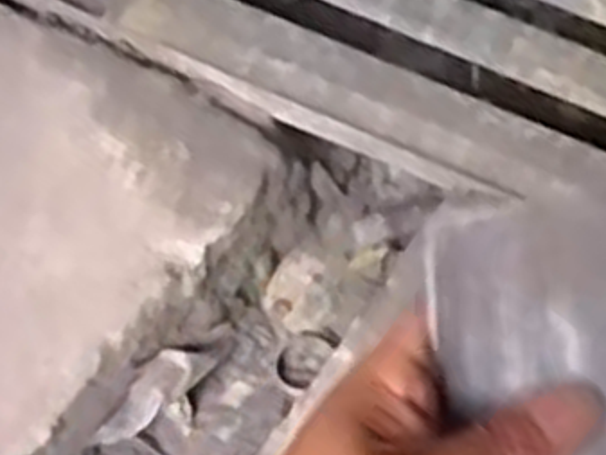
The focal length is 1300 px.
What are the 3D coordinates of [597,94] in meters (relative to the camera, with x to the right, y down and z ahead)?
(0.390, -0.176, 1.709)

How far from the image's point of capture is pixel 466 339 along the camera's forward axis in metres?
0.358

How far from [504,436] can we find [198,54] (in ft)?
4.958

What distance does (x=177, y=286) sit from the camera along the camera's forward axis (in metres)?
1.664

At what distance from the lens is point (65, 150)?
1.723 m

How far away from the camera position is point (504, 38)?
175.3 cm

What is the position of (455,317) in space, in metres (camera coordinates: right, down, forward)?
(0.042, 0.025, 0.357)

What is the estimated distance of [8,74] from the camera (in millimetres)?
1795

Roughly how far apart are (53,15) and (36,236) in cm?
37.8

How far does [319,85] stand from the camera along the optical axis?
1.737m

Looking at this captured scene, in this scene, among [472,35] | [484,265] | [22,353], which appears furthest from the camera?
[472,35]

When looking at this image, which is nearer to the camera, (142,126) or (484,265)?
(484,265)

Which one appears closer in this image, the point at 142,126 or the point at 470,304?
the point at 470,304

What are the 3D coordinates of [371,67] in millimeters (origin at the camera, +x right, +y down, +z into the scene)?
(90, -209, 1709)

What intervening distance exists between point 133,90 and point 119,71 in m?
0.042

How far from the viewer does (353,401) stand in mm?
346

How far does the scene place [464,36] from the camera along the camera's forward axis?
175.8 cm

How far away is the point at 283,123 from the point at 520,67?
32.8 centimetres

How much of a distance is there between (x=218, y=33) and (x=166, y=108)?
5.58 inches

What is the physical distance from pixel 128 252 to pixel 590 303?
51.66 inches

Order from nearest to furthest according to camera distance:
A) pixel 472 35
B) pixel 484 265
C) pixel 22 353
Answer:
1. pixel 484 265
2. pixel 22 353
3. pixel 472 35

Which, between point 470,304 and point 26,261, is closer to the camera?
point 470,304

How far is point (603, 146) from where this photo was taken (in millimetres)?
1703
